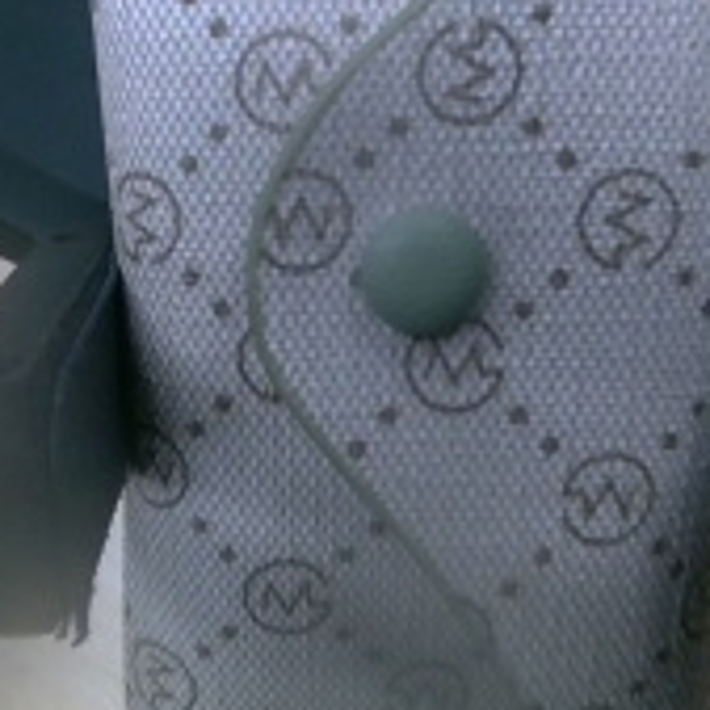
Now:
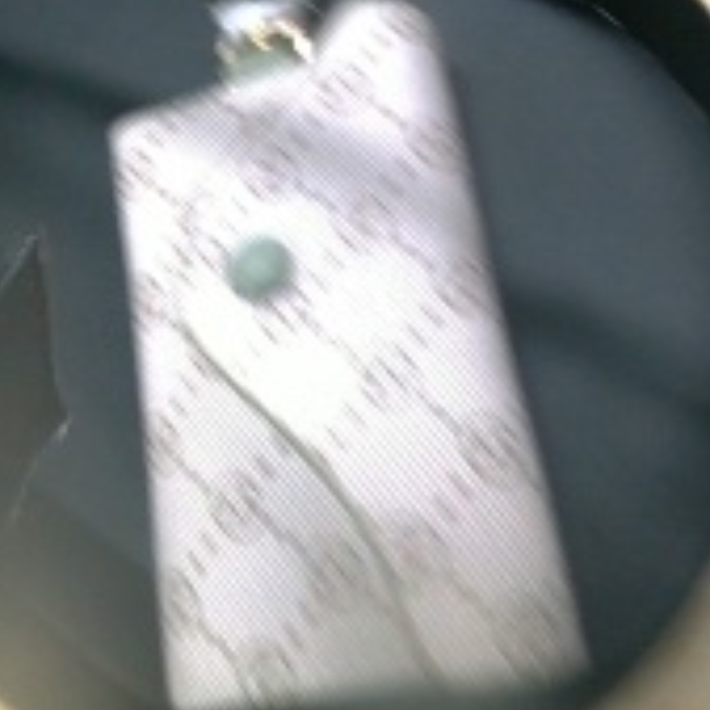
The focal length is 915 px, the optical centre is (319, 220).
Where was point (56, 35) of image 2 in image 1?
out of view
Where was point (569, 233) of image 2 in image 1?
out of view
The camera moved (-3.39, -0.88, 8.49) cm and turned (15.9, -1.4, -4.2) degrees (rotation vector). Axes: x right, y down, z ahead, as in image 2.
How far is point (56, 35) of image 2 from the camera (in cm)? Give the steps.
In image 1: out of view, so can't triangulate
Depth by eye ~ 20.7 cm
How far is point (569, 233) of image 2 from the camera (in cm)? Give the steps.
In image 1: out of view, so can't triangulate
Depth by eye ~ 15.5 cm
